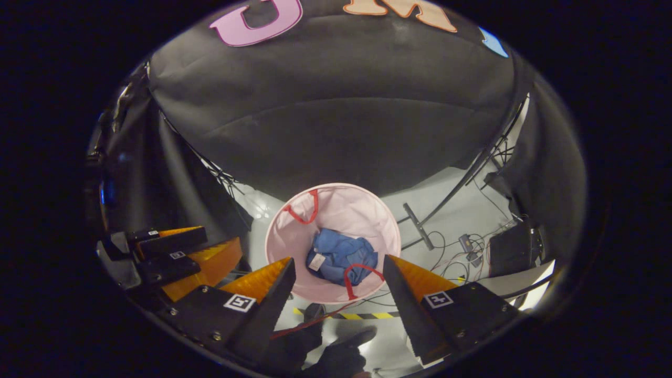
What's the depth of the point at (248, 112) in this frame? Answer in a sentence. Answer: The distance between the lens and the point at (248, 112) is 0.413 m.
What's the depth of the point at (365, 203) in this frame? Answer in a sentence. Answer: The distance between the lens and the point at (365, 203) is 0.519 m.
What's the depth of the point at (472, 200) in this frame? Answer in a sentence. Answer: The distance between the lens and the point at (472, 200) is 0.901 m.
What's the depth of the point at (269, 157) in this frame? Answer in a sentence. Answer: The distance between the lens and the point at (269, 157) is 0.608 m.
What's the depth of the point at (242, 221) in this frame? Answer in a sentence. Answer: The distance between the lens and the point at (242, 221) is 0.921 m.
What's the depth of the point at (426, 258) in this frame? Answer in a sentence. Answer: The distance between the lens and the point at (426, 258) is 0.779 m.
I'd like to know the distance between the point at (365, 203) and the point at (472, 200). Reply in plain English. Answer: Straight-line distance, the point at (365, 203) to the point at (472, 200): 0.945 m.
